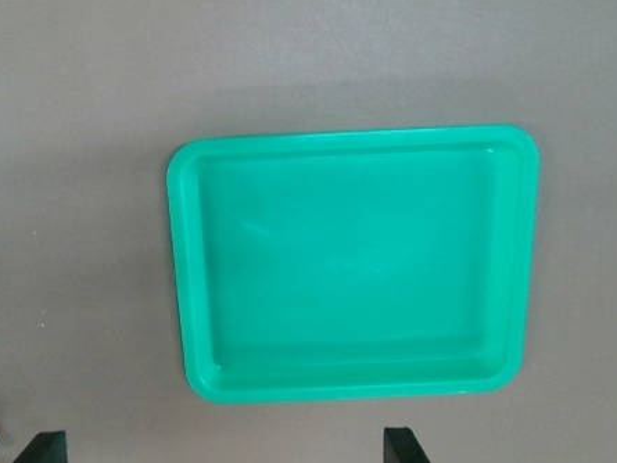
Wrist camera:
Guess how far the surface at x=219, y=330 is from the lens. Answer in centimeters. 54.3 cm
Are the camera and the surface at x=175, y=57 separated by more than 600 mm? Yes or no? no
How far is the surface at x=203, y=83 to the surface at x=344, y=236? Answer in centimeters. 19.5 cm
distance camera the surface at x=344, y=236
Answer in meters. 0.528 m
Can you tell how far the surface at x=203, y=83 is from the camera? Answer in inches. 19.0 in
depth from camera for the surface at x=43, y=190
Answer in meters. 0.494 m
